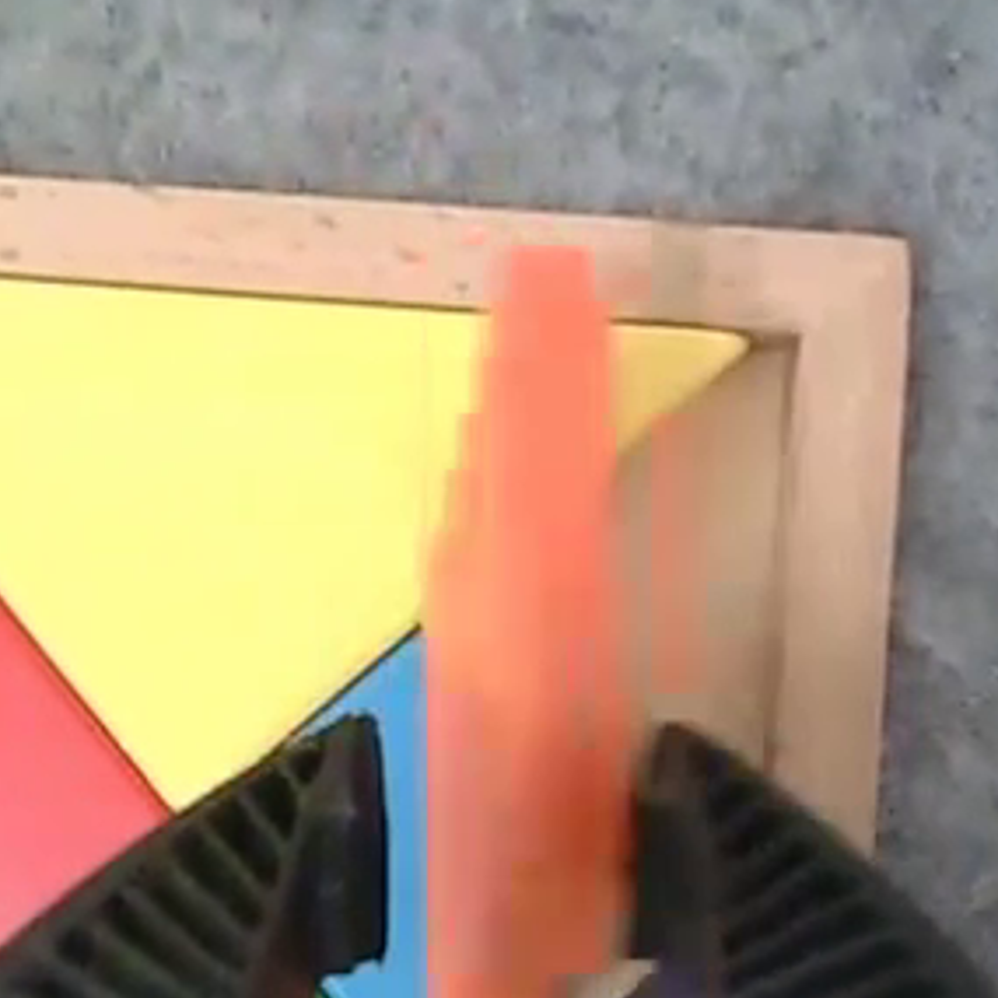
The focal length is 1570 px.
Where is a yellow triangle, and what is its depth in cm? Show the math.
Pixel: (190, 481)
Endpoints: (85, 698), (116, 290)
Size in pixels = √((116 - 85)² + (698 - 290)²) = 409 px
Physical size ≈ 3.9 cm
Distance = focal length × physical size / size in pixels = 1570 × 3.9 / 409 = 15.0 cm
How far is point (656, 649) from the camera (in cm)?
15.1
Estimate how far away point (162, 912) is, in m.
0.10
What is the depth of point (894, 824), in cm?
15.0
